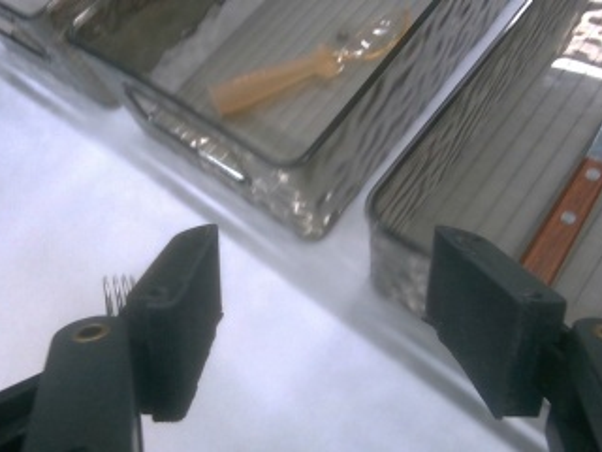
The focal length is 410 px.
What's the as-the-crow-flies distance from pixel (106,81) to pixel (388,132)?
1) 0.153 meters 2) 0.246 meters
1) 0.153 meters
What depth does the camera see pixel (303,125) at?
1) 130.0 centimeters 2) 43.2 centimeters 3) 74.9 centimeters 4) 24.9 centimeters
4) 24.9 centimeters
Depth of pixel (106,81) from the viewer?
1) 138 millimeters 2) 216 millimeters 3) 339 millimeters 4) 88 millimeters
2) 216 millimeters
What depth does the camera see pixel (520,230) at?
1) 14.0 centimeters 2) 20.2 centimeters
2) 20.2 centimeters
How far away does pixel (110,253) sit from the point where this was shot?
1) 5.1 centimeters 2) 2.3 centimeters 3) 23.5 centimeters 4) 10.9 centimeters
3) 23.5 centimeters
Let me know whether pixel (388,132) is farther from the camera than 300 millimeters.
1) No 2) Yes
1) No
